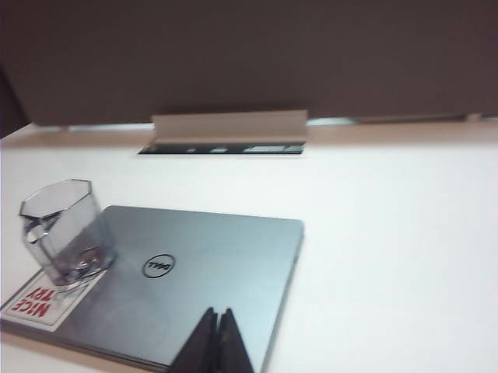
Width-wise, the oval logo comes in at 1.6 inches.
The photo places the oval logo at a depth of 17.3 inches.
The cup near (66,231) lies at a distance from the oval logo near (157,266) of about 4.4 inches.
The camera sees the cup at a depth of 15.4 inches.
